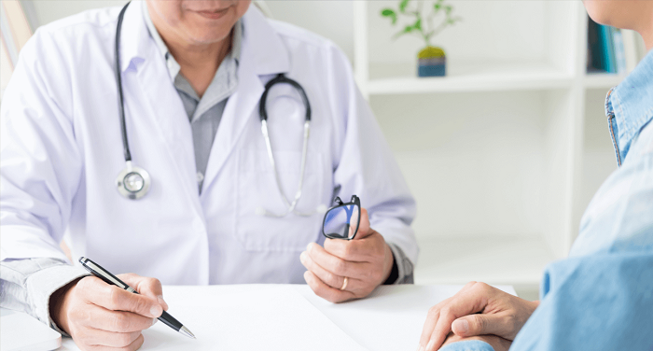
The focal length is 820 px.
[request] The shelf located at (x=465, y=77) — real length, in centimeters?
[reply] 34.5
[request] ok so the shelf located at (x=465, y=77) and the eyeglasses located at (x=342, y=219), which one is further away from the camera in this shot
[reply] shelf
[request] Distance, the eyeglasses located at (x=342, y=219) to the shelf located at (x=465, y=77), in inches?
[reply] 23.2
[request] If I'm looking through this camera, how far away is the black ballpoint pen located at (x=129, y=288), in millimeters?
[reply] 777
